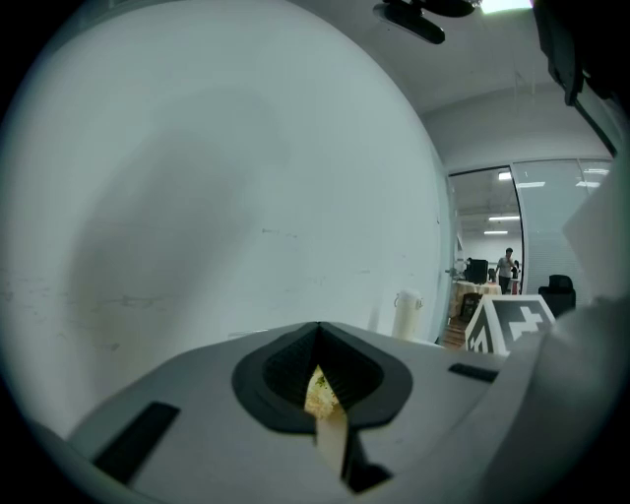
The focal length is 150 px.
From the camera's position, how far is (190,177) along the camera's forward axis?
0.168 meters

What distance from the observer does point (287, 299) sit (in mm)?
263

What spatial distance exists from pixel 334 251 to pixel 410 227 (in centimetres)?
46.7

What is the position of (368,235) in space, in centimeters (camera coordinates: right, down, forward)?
(14.7, -4.3, 40.1)

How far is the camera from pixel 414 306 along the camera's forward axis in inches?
12.89

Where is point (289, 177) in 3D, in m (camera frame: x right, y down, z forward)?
(-0.050, -0.140, 0.263)

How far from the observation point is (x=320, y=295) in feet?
1.002

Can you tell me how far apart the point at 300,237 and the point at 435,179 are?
136.4 centimetres

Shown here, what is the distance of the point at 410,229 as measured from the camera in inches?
23.01

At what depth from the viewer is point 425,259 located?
72.3 cm

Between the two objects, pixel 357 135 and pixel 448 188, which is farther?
pixel 448 188

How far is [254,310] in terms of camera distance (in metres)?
0.227

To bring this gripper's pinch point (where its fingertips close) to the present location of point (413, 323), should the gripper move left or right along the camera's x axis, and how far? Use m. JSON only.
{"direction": "right", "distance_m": 0.248}

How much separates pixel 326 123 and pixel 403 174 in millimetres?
430

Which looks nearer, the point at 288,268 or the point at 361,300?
the point at 288,268

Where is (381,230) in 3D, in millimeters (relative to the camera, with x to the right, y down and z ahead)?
(204, -63, 440)

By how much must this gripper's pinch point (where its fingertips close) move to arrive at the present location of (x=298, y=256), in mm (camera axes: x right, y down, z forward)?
(-41, -43, 167)

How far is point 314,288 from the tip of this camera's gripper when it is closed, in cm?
18.9

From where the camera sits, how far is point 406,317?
0.336 metres

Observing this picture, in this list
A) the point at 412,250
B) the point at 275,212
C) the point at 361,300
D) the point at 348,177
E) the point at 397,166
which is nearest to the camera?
the point at 275,212

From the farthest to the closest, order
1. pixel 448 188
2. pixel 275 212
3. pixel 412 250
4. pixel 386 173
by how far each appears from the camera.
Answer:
pixel 448 188, pixel 412 250, pixel 386 173, pixel 275 212

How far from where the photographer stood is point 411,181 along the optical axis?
61.5 centimetres

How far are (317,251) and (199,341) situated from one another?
0.261 meters

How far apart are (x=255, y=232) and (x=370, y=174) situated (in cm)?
38.0

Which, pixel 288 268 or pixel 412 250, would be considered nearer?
pixel 288 268

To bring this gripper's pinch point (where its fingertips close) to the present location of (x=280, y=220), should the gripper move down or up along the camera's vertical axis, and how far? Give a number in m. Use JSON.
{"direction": "up", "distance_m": 0.108}

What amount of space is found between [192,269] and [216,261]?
36 millimetres
